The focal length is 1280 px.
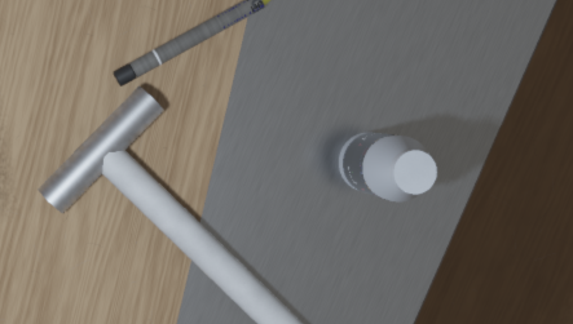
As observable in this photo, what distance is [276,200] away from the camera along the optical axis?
1.01m

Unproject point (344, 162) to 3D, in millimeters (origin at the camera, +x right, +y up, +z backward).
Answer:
(45, 0, -991)

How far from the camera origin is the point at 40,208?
0.97m

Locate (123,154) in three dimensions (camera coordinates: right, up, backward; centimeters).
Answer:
(-12.3, 0.6, -96.3)

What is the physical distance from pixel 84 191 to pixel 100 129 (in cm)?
4.9

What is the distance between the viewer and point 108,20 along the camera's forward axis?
0.98m

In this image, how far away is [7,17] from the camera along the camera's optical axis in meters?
0.96

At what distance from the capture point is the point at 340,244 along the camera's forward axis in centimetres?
101.7

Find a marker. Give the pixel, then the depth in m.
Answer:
[194,36], 0.975 m

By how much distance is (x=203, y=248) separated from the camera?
0.97m

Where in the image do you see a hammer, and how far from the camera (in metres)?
(199, 245), 0.972 metres

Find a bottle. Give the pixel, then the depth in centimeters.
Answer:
(387, 165), 89.9 centimeters

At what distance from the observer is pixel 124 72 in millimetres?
968

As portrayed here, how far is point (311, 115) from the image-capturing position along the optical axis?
39.67 inches
